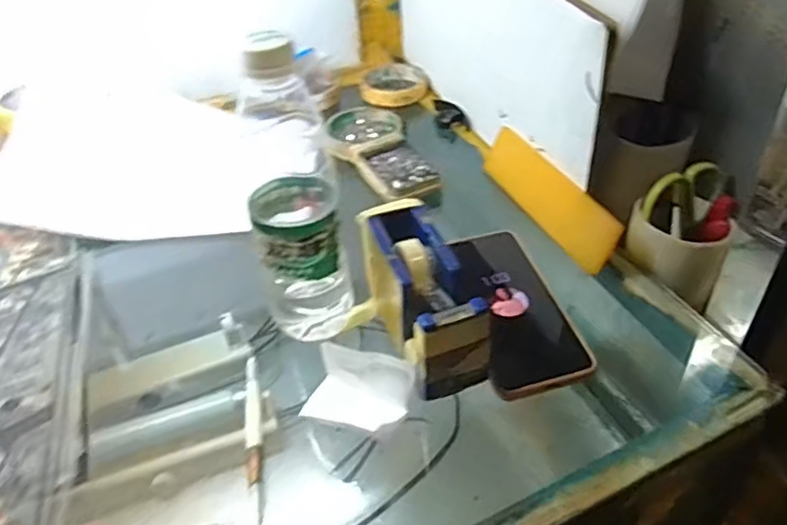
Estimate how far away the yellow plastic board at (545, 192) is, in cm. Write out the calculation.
Opposite edges: (489, 147), (611, 256)
True span: about 15.2 cm
Apparent span = sqrt((611 - 489)^2 + (256 - 147)^2) = 164 px
Focal length: about 610 px
Depth = focal length * true span / apparent span = 610 * 15.2 / 164 = 56.5 cm
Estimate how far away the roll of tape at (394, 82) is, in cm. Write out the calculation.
Opposite edges: (360, 95), (428, 78)
True span: about 9.1 cm
Apparent span = sqrt((428 - 360)^2 + (95 - 78)^2) = 70 px
Depth = focal length * true span / apparent span = 610 * 9.1 / 70 = 79.3 cm
